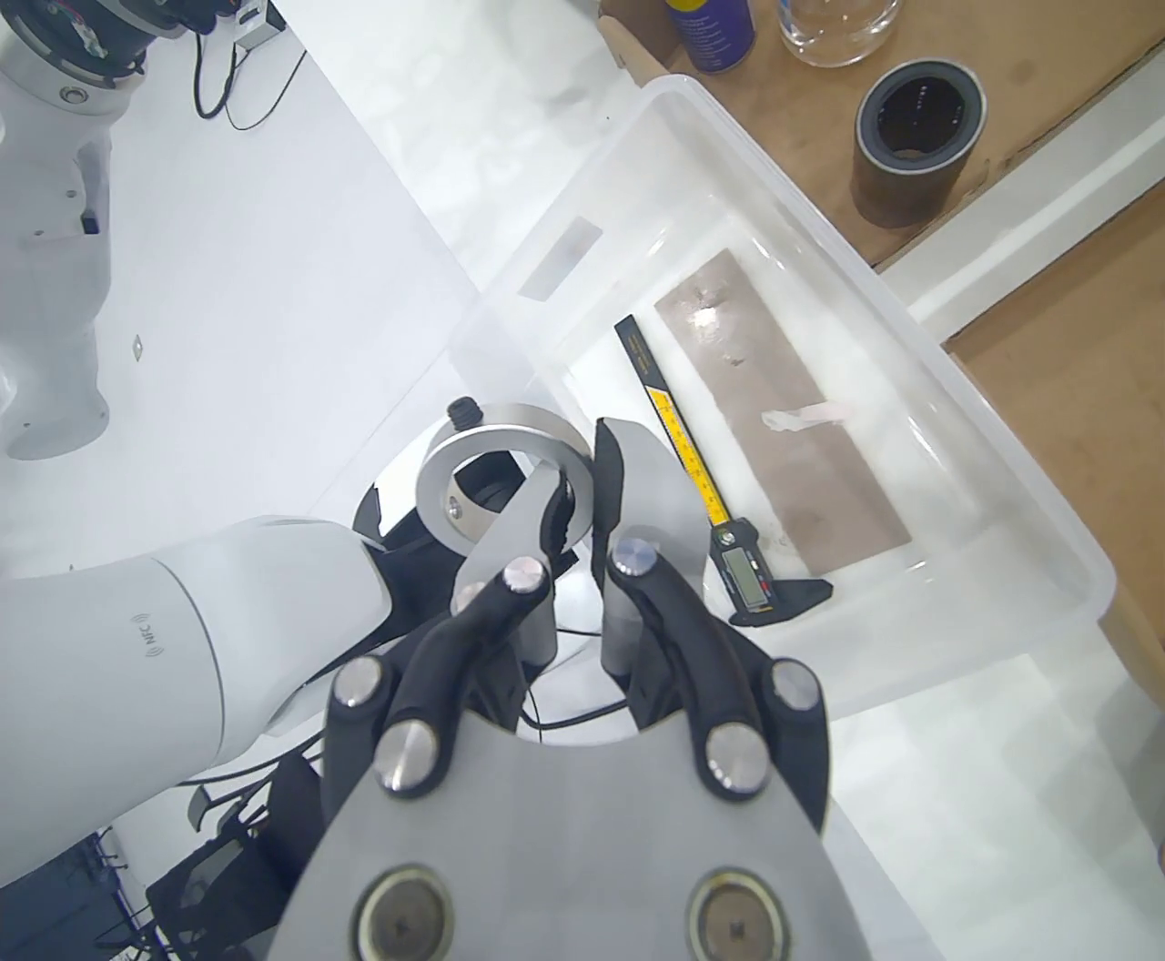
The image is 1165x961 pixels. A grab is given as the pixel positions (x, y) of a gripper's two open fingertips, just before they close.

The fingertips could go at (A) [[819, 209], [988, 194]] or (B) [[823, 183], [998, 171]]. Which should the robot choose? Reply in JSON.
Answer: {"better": "B", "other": "blocked"}

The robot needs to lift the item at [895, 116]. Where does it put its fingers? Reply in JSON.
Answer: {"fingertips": [[832, 140], [994, 158]]}

